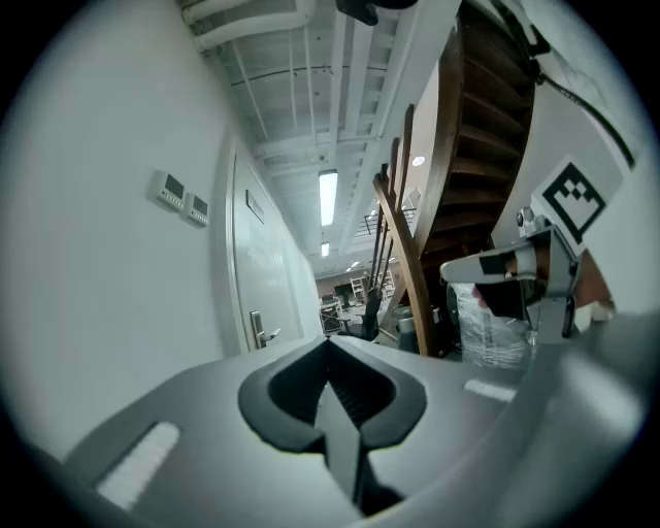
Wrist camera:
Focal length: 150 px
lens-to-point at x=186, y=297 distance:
0.29 m
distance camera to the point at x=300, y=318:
1.41 m
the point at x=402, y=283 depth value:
1.81 m
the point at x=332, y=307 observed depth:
4.16 m
